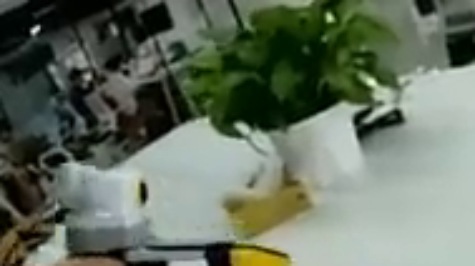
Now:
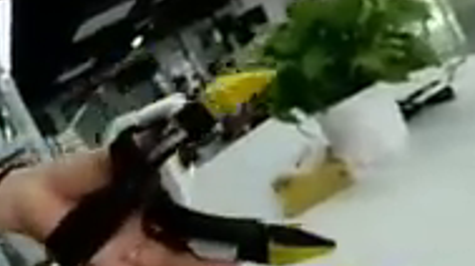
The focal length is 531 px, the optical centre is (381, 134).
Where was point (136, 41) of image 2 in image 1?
[35, 29]
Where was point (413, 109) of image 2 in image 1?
[363, 130]
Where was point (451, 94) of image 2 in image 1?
[400, 117]
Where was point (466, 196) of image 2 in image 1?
[453, 230]
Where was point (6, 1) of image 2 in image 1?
out of view
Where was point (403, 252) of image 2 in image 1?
out of view
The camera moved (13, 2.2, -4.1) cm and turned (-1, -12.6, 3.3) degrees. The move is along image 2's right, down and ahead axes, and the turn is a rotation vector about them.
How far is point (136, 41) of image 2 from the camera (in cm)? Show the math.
In image 1: (35, 29)
Lens distortion: too large to triangulate
Depth ≈ 556.3 cm
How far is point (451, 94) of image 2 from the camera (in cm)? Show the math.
In image 1: (400, 117)
Lens distortion: small
With the camera's turn undone = (400, 117) rotated by (1, 12.6, -3.3) degrees = (518, 102)
Shift in x = 518 - 451 = 67 px
Pixels from centre = 518 - 381 = 137 px
Depth = (focal length * move right - pixels from centre * move ahead) / shift = (531 * 13 - 137 * (-4.1)) / 67 = (6903 - (-561.7)) / 67 = 7464.7 / 67 = 111.4 cm
